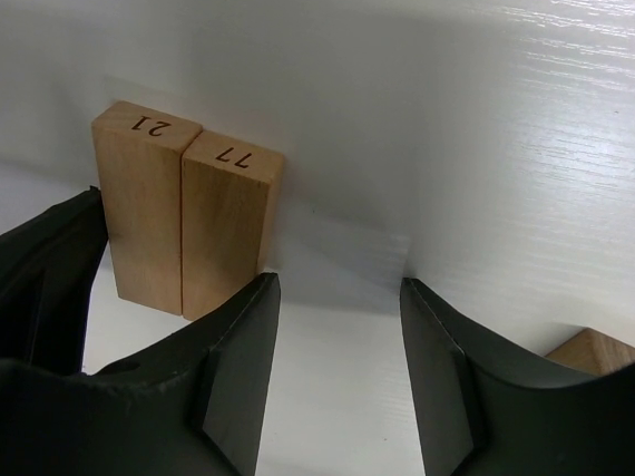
tcp to the tan cube at pixel (139, 142) along the approach axis, how far
-> 0.7 centimetres
Horizontally speaking, is the tan cube at pixel (139, 142) right of the tool tip?
A: Yes
B: No
-> B
